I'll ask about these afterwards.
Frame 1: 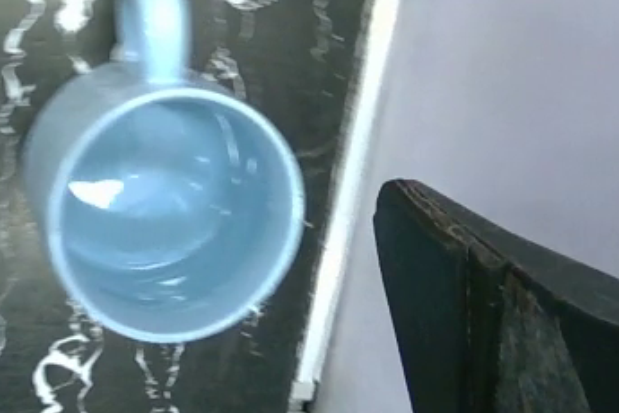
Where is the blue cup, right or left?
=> left
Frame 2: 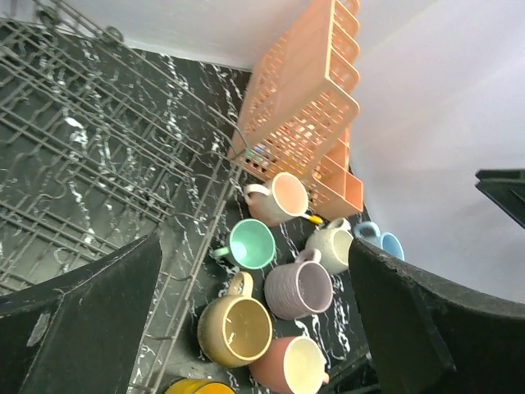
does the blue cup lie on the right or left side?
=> right
